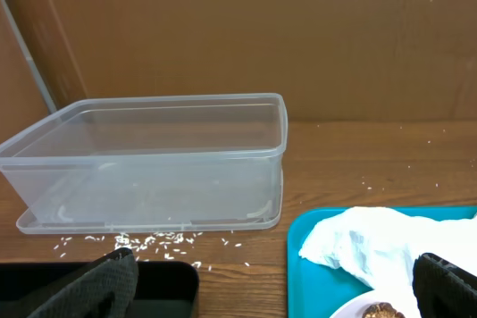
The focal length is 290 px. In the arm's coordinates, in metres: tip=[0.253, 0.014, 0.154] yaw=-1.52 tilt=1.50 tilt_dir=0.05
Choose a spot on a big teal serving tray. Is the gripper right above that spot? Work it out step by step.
Big teal serving tray: at (322, 286)
Going straight down, the gripper lands: below the picture
Error right in the picture ≈ 0.042 m
Error up in the picture ≈ 0.109 m
Picture right, in the arm's axes = (cos(yaw), sin(yaw)) = (cos(-1.52), sin(-1.52)) = (0.051, -0.999)
Picture up, in the arm's axes = (-sin(yaw), cos(yaw)) = (0.999, 0.051)
Move = error right × picture right + error up × picture up = 0.042 × (0.051, -0.999) + 0.109 × (0.999, 0.051) = (0.111, -0.036) m
Goal = tip + move = (0.253, 0.014) + (0.111, -0.036) = (0.364, -0.022) m
Length of the move = √(0.111² + (-0.036)²) = 0.117 m
Lined up (within 0.02 m)? 0.117 ≥ 0.02, so no
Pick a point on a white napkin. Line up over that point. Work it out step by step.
White napkin: at (370, 241)
Going straight down, the gripper lands: below the picture
Error right in the picture ≈ 0.085 m
Error up in the picture ≈ 0.126 m
Picture right, in the arm's axes = (cos(yaw), sin(yaw)) = (cos(-1.52), sin(-1.52)) = (0.051, -0.999)
Picture up, in the arm's axes = (-sin(yaw), cos(yaw)) = (0.999, 0.051)
Move = error right × picture right + error up × picture up = 0.085 × (0.051, -0.999) + 0.126 × (0.999, 0.051) = (0.130, -0.078) m
Goal = tip + move = (0.253, 0.014) + (0.130, -0.078) = (0.383, -0.064) m
Length of the move = √(0.130² + (-0.078)²) = 0.152 m
Lined up before moving (within 0.02 m)? 0.152 ≥ 0.02, so no
